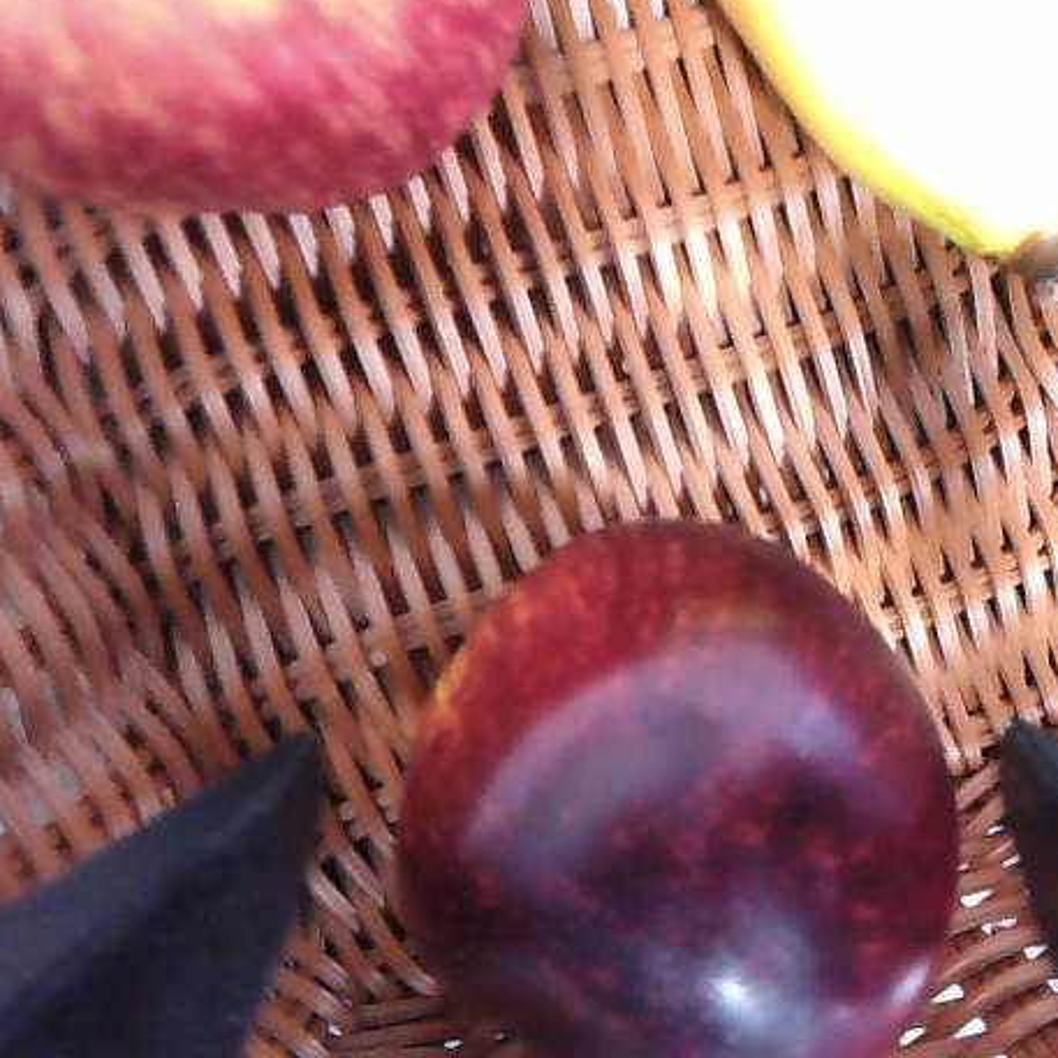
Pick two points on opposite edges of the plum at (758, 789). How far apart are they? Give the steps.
Actual size ≈ 5.5 cm
Edges: (406, 789), (952, 789)
Apparent size = 952 - 406 = 546 px
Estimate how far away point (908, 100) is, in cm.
11.8
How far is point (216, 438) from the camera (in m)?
0.143
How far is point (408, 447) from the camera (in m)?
0.151
